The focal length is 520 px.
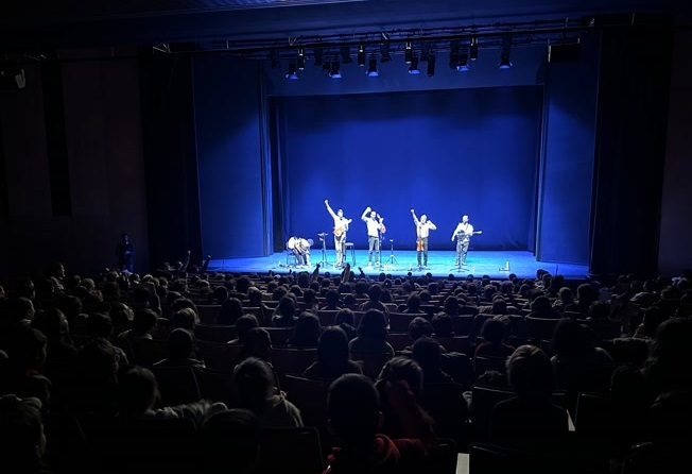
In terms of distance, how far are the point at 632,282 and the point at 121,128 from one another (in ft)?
47.1

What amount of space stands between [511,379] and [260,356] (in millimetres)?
2146

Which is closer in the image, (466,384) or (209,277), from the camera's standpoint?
(466,384)

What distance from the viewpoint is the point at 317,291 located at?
9.18m

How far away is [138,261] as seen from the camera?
53.5 feet

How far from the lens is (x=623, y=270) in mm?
13562

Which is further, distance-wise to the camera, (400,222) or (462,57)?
(400,222)

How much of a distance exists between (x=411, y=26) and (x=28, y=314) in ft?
33.3

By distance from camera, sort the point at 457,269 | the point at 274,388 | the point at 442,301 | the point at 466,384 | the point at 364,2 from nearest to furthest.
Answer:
the point at 274,388 < the point at 466,384 < the point at 442,301 < the point at 364,2 < the point at 457,269

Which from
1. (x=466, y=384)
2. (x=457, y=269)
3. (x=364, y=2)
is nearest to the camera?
(x=466, y=384)

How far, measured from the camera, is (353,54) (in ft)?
51.9

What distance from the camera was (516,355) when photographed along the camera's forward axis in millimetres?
2865

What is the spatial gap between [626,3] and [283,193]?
12792 millimetres

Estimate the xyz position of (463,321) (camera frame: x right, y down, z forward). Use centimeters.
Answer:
(142, 102, 630)

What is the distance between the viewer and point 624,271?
13570 millimetres

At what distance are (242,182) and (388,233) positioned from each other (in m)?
6.02

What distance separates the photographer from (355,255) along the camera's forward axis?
59.6ft

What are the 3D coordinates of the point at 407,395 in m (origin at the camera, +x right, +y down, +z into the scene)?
(0.34, 0.88, 2.90)

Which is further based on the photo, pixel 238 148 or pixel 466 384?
pixel 238 148

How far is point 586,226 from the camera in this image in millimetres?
15445

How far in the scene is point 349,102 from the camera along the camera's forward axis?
19531mm

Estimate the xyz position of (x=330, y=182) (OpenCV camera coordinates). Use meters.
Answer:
(-0.59, -2.10, 20.05)

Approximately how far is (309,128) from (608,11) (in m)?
11.5
